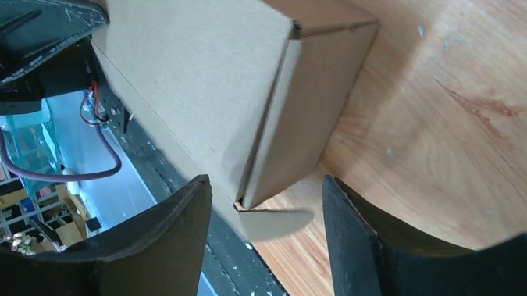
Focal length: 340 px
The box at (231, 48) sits 0.06 m from the gripper's fingertips.
